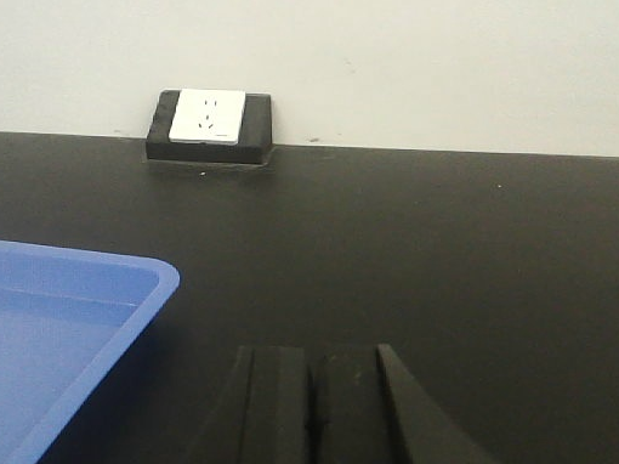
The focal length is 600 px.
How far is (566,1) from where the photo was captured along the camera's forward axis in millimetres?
734

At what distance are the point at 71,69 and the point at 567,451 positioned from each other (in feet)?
2.49

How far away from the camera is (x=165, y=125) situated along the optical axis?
76.9cm

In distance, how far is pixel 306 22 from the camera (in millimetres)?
770

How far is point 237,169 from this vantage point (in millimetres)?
739

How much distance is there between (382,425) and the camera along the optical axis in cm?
9.1

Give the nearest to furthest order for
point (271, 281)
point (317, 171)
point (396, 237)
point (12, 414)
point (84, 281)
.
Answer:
point (12, 414), point (84, 281), point (271, 281), point (396, 237), point (317, 171)

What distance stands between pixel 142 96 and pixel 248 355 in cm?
78.3

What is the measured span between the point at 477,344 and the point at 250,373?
0.35 meters

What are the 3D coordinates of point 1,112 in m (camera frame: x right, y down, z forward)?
(-0.435, -0.170, 0.855)

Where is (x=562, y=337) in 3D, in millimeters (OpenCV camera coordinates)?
(182, 76, 431)

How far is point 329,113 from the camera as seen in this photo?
0.82 metres

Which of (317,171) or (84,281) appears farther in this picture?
(317,171)

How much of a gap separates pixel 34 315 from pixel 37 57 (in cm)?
51.1

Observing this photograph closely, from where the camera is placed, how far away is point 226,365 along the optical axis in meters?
0.39

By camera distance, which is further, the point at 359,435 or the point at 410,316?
the point at 410,316

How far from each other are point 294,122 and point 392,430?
0.76 meters

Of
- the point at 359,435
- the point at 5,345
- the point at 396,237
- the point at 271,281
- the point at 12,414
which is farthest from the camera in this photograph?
the point at 396,237

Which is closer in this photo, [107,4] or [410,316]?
[410,316]

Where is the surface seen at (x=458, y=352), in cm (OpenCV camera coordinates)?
(10.3, 8.3, 41.2)

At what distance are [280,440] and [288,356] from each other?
0.02 metres

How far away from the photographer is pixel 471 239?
1.871 ft

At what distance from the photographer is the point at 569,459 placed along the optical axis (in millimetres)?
328
